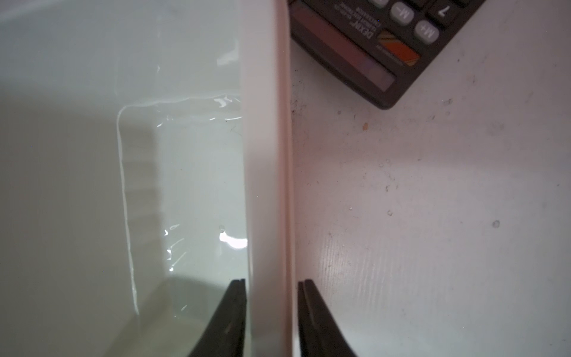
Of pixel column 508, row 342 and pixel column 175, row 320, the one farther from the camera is pixel column 175, row 320.
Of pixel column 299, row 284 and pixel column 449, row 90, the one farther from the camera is pixel column 449, row 90.
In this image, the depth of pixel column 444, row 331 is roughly 182 mm.
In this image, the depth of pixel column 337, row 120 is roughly 187 mm.
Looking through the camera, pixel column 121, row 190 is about 197 mm away.
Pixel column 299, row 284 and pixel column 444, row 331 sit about 191 mm from each other.
